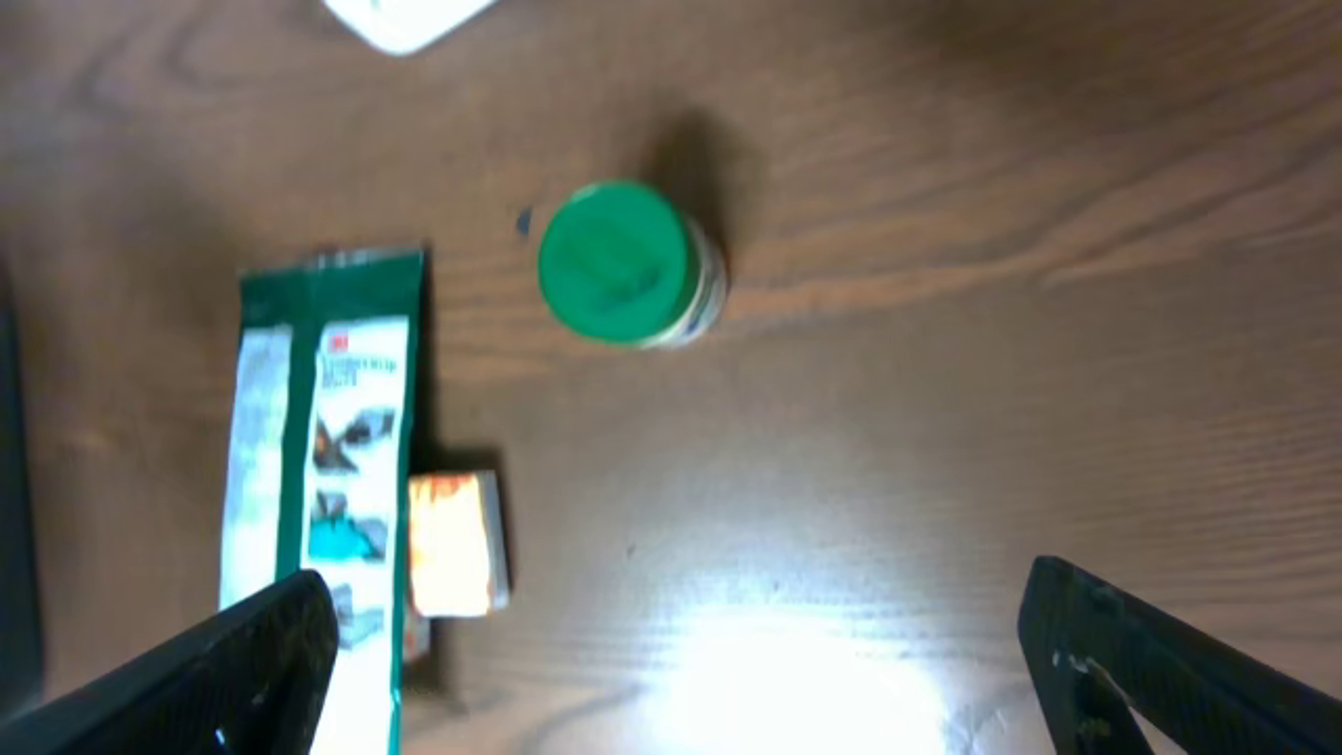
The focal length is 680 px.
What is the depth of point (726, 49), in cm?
34.6
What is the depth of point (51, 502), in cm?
49.8
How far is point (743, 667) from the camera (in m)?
0.349
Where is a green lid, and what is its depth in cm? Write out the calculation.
Position in the image: (617, 265)
Opposite edges: (539, 263), (699, 263)
Apparent size = 699 - 539 = 160 px
Actual size: about 6.7 cm
Distance from the camera = focal length * actual size / apparent size = 680 * 6.7 / 160 = 28.5 cm
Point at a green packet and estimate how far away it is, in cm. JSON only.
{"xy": [323, 401], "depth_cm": 38.8}
